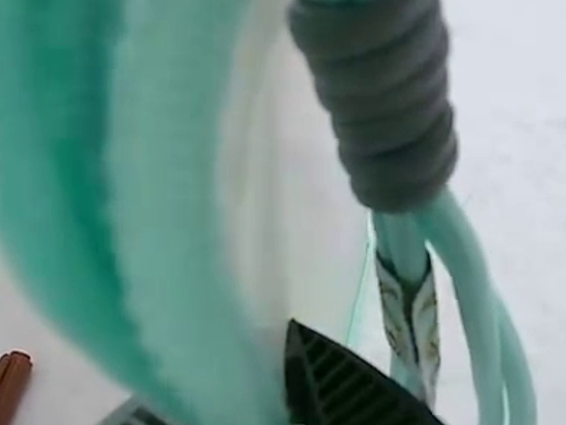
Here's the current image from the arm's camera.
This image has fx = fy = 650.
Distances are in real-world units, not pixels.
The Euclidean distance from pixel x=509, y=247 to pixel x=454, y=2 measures 113 millimetres.
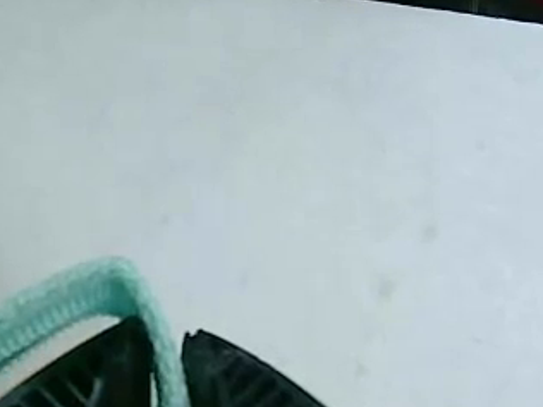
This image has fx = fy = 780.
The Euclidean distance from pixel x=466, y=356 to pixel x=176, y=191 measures 128 millimetres.
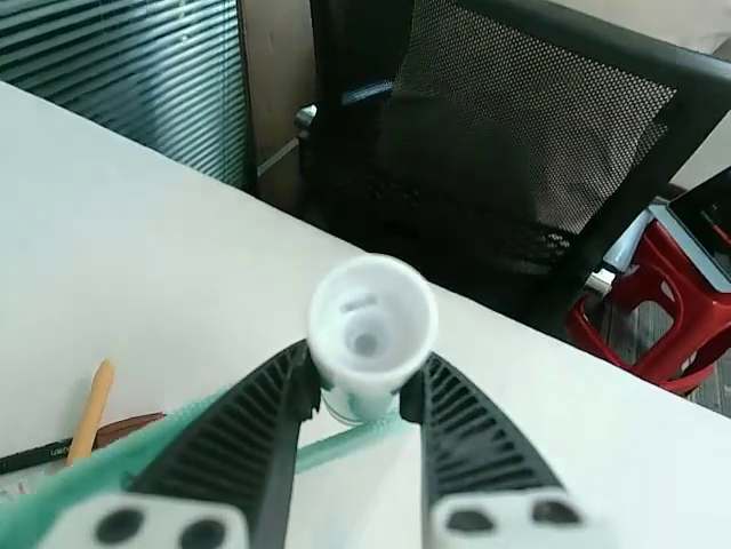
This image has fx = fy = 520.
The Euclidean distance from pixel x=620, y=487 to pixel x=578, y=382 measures 82 millimetres.
